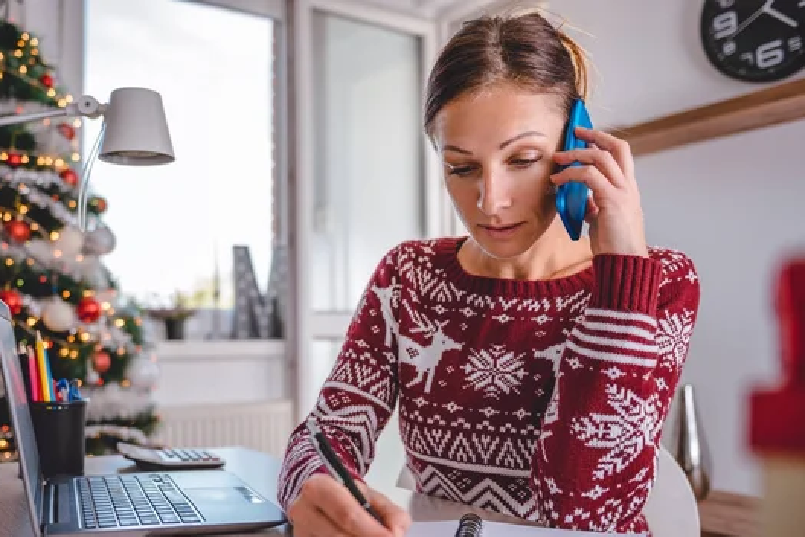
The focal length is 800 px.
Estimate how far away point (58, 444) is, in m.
1.10
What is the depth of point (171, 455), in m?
1.21
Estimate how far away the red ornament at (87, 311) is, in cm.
220.3
